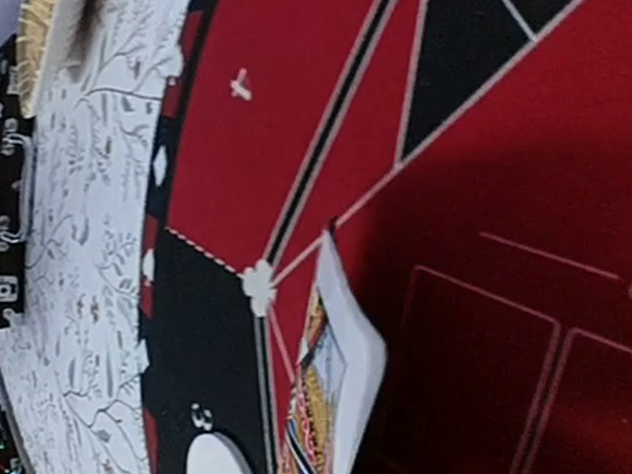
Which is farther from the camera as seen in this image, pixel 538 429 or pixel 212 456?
pixel 212 456

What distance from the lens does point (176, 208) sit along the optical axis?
21.0 cm

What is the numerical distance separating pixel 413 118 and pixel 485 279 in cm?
3.7

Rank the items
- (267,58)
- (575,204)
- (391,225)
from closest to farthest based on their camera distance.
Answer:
1. (575,204)
2. (391,225)
3. (267,58)

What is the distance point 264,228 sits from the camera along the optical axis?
161 millimetres

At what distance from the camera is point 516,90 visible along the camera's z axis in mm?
96

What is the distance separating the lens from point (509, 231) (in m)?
0.098

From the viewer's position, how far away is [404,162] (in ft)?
0.389

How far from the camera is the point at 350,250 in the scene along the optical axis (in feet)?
0.433

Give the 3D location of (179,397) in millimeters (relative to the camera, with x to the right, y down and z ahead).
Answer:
(-52, 61, 209)

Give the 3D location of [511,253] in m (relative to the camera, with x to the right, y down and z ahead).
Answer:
(0.034, 0.003, 0.098)

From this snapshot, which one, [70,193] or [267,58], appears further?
[70,193]

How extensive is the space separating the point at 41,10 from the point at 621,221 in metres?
0.458

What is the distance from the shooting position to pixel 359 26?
130 mm

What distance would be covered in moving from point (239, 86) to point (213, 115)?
1.9 cm

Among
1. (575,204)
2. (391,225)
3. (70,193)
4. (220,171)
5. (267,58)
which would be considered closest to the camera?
(575,204)

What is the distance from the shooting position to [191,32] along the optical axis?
20.6 cm

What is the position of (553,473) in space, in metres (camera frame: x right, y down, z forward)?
(0.041, 0.041, 0.089)

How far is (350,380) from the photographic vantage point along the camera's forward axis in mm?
91

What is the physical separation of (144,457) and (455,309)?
0.203 metres

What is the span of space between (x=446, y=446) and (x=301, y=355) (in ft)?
0.121

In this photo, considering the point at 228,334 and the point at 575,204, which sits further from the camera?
the point at 228,334
